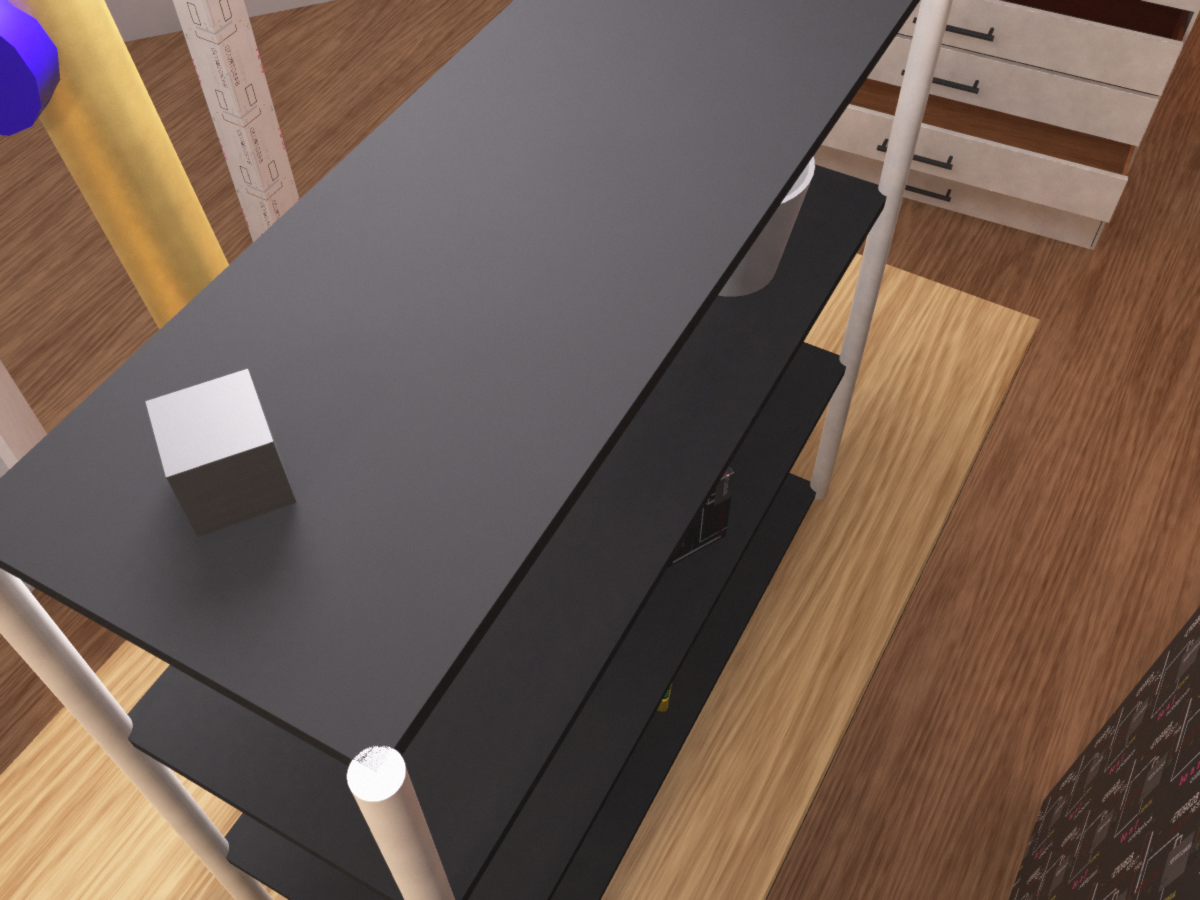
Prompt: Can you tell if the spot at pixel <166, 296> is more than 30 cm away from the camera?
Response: yep

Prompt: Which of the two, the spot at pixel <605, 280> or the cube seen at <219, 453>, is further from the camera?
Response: the spot at pixel <605, 280>

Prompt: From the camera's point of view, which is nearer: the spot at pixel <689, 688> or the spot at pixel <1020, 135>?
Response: the spot at pixel <689, 688>

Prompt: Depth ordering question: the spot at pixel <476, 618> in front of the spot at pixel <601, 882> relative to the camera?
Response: yep

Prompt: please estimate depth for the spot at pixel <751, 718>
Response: around 86.3 cm

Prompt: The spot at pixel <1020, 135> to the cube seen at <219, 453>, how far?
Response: around 236.0 cm

